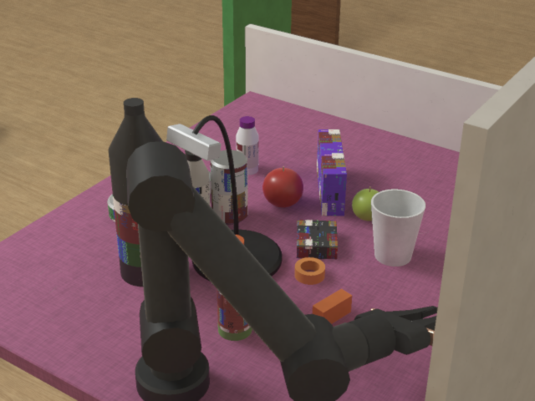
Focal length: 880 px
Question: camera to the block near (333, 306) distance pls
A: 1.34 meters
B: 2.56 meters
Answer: A

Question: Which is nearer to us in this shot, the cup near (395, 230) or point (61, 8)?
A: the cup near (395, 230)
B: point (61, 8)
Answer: A

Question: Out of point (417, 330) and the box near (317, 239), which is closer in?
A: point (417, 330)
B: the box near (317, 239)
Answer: A

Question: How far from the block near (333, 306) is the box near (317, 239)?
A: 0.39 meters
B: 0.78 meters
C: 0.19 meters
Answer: C

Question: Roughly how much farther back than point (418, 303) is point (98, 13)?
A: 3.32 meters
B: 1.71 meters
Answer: A

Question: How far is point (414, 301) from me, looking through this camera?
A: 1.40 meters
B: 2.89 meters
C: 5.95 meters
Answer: A

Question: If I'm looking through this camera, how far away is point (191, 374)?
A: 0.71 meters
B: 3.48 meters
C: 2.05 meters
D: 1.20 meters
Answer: D

